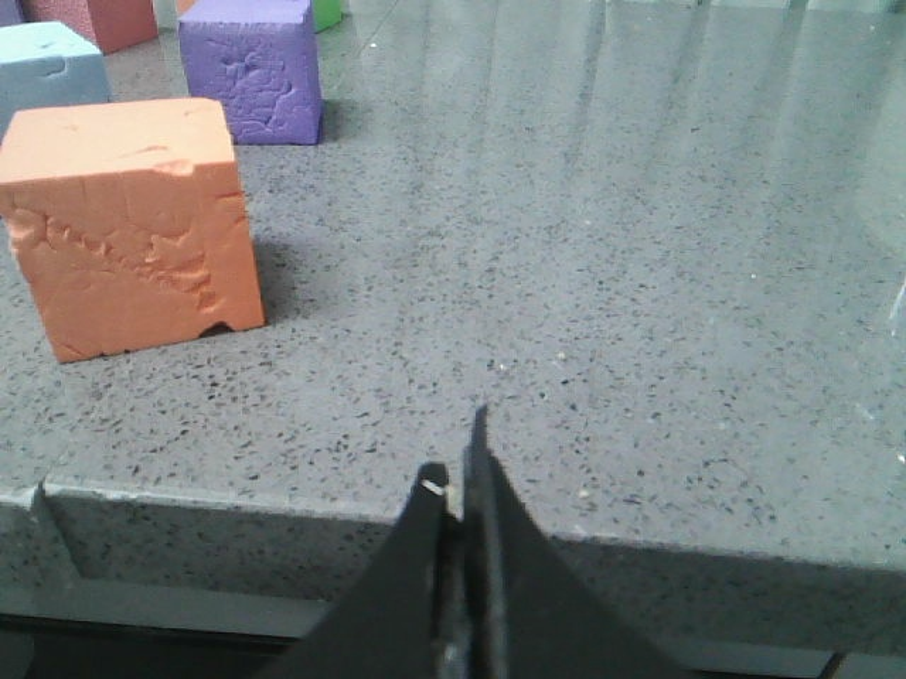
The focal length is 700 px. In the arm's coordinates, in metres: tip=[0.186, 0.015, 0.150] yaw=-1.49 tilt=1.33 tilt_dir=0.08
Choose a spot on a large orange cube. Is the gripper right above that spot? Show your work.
Large orange cube: pixel (123, 204)
Spot straight below the gripper: (467, 665)
Offset right in the image ≈ -0.092 m
Offset up in the image ≈ 0.102 m
Image right, in the arm's axes = (cos(yaw), sin(yaw)) = (cos(-1.49), sin(-1.49)) = (0.081, -0.997)
Image up, in the arm's axes = (-sin(yaw), cos(yaw)) = (0.997, 0.081)
Move = offset right × image right + offset up × image up = -0.092 × (0.081, -0.997) + 0.102 × (0.997, 0.081) = (0.094, 0.100) m
Goal = tip + move = (0.186, 0.015) + (0.094, 0.100) = (0.280, 0.115) m
Distance to move = √(0.094² + 0.100²) = 0.137 m
Lined up (within 0.02 m)? 0.137 ≥ 0.02, so no
